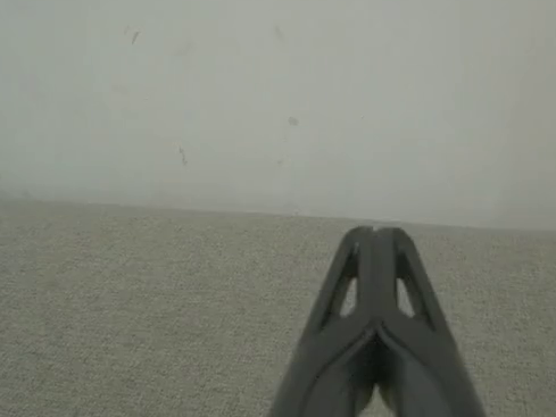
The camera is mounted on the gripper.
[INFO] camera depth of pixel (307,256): 422 millimeters
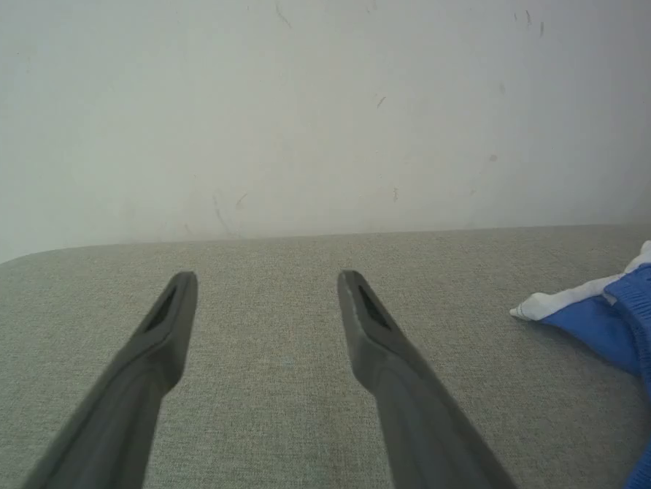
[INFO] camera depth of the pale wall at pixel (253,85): 426 millimeters
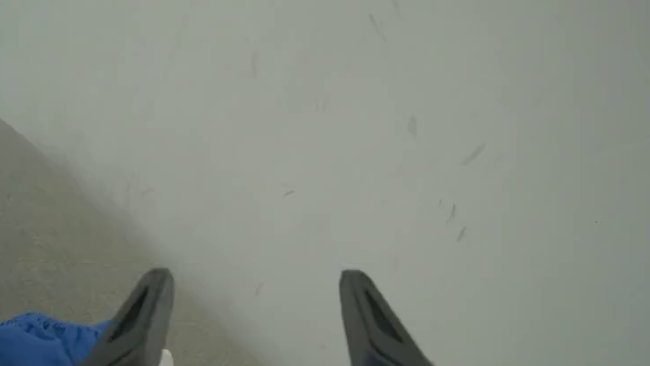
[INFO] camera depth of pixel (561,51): 385 millimeters
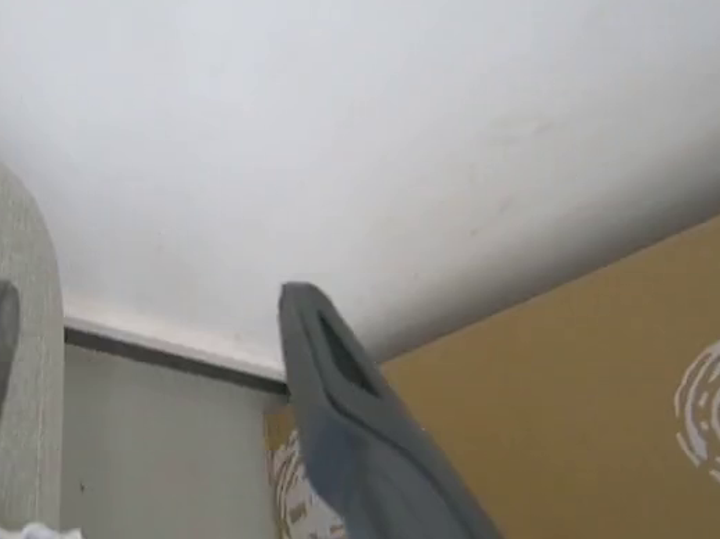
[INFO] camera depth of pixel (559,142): 559 millimeters
